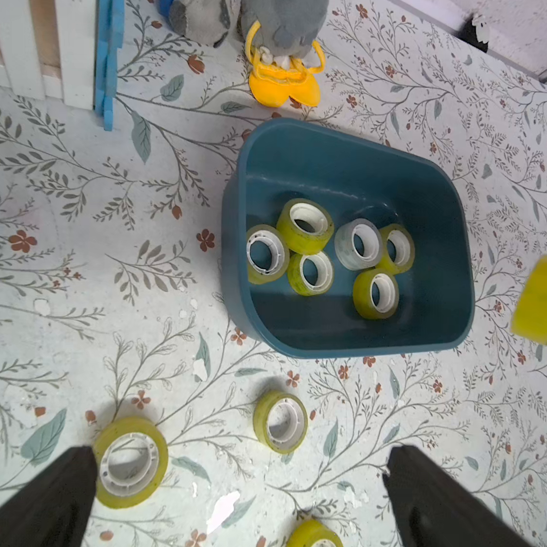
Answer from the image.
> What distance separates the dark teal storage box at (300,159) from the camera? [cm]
29.4 cm.
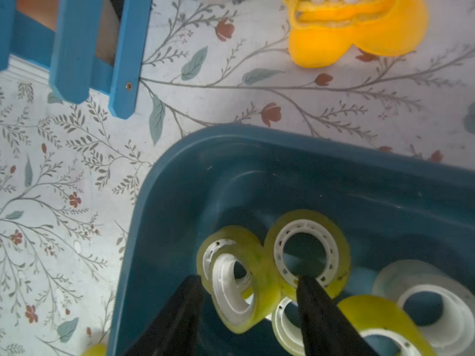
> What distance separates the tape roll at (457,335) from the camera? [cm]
10.6 cm.
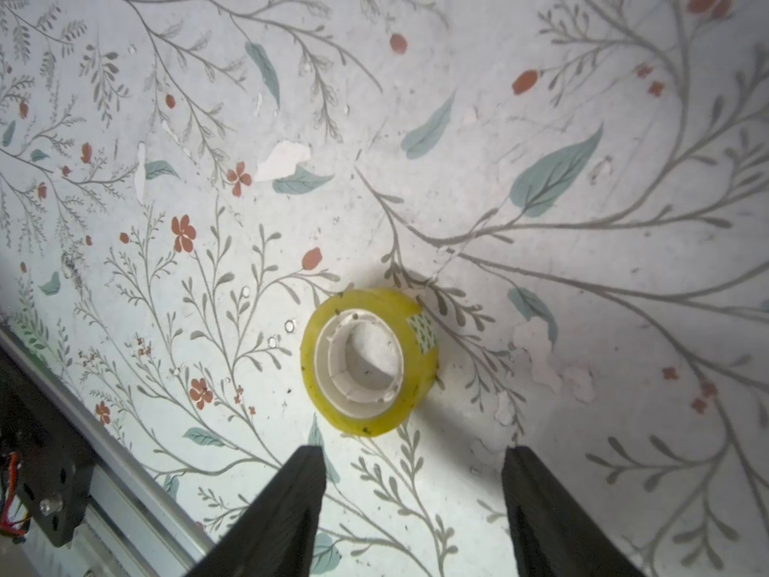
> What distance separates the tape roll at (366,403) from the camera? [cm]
11.7 cm.
